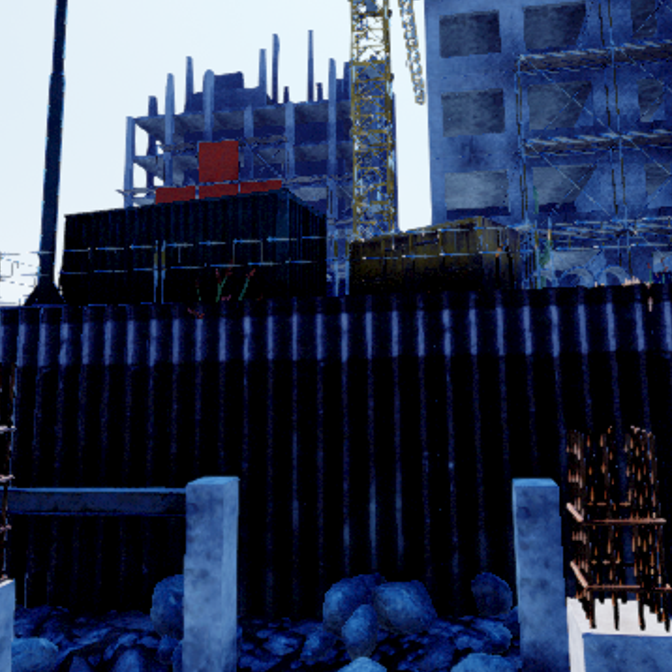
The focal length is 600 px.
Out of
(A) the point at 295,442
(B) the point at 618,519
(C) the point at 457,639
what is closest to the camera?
(B) the point at 618,519

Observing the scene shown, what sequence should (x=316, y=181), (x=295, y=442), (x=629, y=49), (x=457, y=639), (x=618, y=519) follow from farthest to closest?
(x=316, y=181) > (x=629, y=49) > (x=295, y=442) > (x=457, y=639) > (x=618, y=519)

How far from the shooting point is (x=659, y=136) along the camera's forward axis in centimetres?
2390

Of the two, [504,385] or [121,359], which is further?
[121,359]

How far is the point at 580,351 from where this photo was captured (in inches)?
429

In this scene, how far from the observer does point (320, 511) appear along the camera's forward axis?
1173 centimetres

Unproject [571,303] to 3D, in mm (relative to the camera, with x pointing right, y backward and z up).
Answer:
(4469, -11045, 660)

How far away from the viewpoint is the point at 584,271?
71.0 feet

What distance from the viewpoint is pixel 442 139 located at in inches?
1084

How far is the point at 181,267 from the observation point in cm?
1299

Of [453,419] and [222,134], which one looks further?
[222,134]

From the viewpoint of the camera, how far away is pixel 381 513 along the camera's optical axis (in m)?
11.6

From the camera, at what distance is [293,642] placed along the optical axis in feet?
35.7

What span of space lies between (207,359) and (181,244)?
8.49ft

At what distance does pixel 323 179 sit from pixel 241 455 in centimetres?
4384

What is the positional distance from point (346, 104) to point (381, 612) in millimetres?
51280

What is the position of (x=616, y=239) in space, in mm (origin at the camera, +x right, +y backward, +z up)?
(12417, -25462, 4339)

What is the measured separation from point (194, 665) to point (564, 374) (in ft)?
25.3

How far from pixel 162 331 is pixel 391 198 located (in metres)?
28.9

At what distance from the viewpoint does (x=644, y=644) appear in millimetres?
3734

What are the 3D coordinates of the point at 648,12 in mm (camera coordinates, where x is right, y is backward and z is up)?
(15750, -28064, 16334)

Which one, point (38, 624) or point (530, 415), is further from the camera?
point (38, 624)

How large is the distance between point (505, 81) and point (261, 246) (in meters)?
20.1
